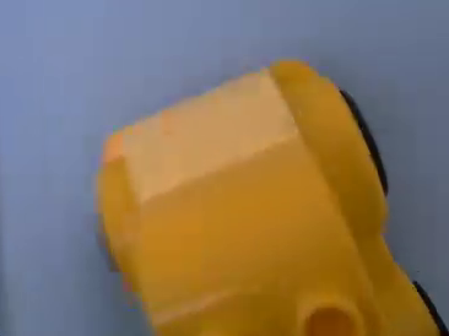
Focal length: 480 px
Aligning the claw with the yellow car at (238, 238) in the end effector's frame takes 0.2 cm to the right and 2.3 cm up.
